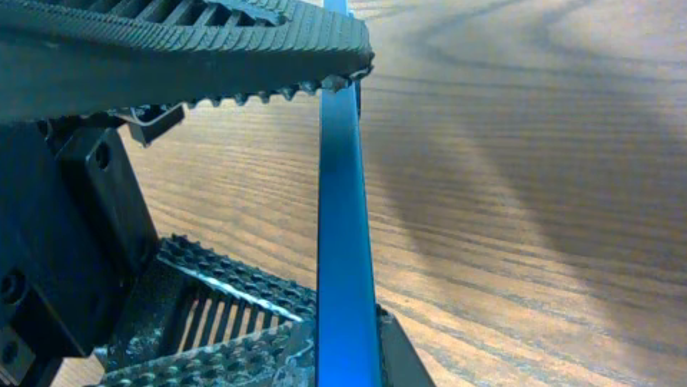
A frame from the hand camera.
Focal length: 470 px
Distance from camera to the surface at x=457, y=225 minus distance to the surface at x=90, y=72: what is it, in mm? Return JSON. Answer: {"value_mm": 220}
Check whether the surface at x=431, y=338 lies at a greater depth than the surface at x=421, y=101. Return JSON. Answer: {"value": false}
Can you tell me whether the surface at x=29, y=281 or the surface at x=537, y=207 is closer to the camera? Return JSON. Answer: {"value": "surface at x=29, y=281"}
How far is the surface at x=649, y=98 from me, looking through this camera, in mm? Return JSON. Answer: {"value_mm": 265}
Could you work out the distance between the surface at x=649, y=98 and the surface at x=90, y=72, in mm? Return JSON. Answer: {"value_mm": 292}
